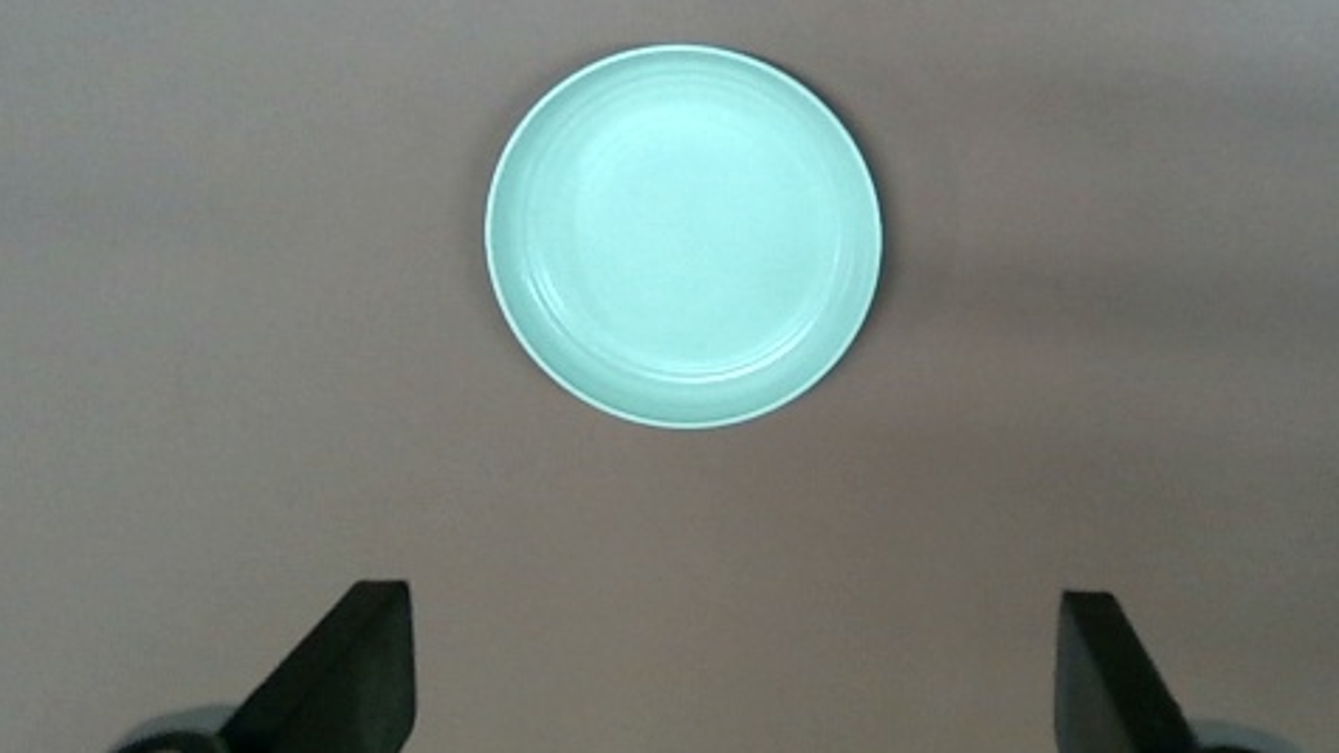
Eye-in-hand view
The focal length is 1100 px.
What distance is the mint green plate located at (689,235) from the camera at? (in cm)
57.0 cm

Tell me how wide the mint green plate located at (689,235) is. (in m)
0.200 m

